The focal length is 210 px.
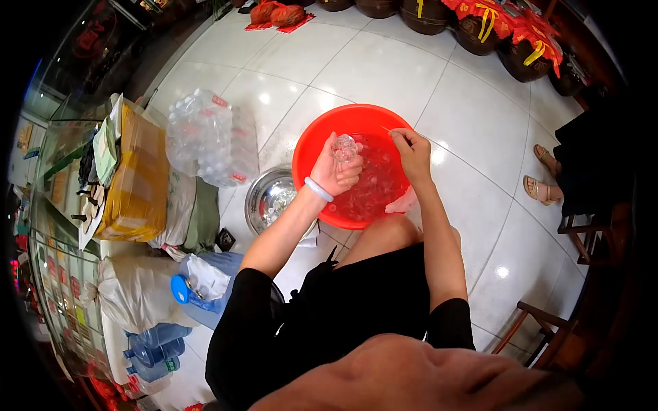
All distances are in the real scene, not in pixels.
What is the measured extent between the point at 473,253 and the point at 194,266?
1.060 meters

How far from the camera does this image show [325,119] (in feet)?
1.832

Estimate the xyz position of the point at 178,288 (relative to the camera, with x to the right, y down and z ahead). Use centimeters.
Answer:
(-51.9, 28.8, 55.5)

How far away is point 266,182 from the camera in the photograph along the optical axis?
2.794 ft

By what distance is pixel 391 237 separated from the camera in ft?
1.322

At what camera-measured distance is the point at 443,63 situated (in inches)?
32.20

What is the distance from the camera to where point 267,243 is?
1.208 ft

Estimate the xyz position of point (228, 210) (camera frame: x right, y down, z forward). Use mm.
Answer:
(-486, 24, 956)

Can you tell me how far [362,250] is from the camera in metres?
0.439

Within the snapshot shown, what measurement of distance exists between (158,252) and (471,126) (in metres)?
1.572

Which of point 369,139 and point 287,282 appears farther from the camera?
point 287,282

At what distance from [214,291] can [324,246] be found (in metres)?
0.457

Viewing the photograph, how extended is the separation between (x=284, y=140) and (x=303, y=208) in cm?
67.2

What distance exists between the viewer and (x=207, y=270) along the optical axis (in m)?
0.580

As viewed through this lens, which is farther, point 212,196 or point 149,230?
point 212,196

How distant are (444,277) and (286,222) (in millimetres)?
299

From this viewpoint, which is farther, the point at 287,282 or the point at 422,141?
the point at 287,282

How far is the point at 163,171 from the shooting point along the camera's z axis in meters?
0.619

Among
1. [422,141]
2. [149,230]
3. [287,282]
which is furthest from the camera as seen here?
[287,282]

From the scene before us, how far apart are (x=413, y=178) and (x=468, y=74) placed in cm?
100.0

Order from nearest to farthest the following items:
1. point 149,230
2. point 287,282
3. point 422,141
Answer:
1. point 422,141
2. point 149,230
3. point 287,282

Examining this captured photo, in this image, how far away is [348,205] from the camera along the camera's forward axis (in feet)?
2.376

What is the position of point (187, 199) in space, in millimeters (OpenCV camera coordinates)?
(-609, -28, 773)
